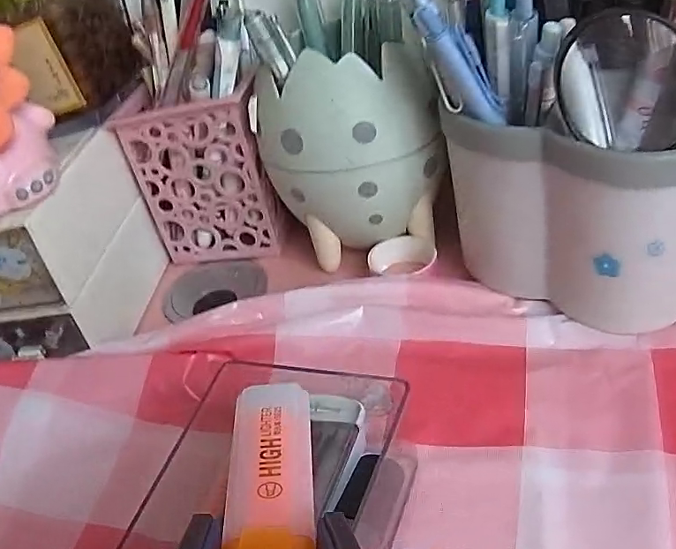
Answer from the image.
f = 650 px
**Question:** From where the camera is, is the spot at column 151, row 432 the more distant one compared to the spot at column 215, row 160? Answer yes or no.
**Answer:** No.

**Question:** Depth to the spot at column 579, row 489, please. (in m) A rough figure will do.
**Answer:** 0.21m.

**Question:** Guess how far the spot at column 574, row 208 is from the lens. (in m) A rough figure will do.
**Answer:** 0.24m.

